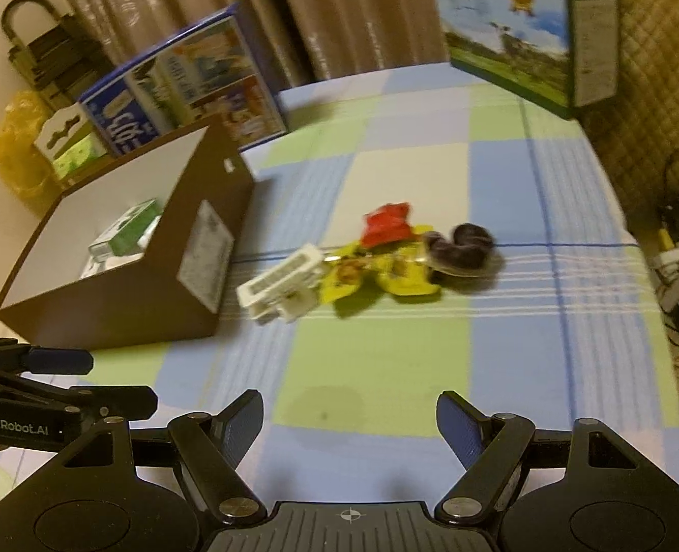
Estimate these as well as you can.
Tell me which of pixel (611,388) and pixel (130,36) sits nearer to the lens. Answer in a sentence.
Pixel (611,388) sits closer.

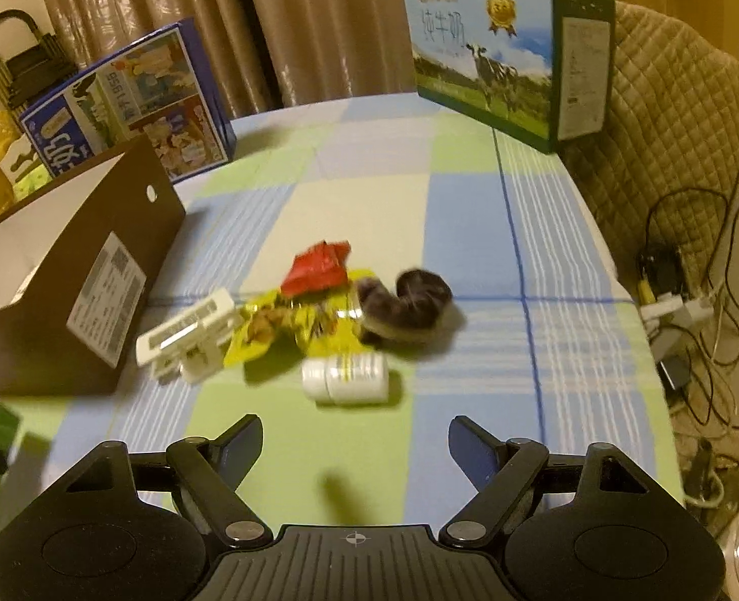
Tell me which of pixel (252,68) and pixel (499,164) sits nearer to the lens. Answer in a sentence.
Pixel (499,164) sits closer.

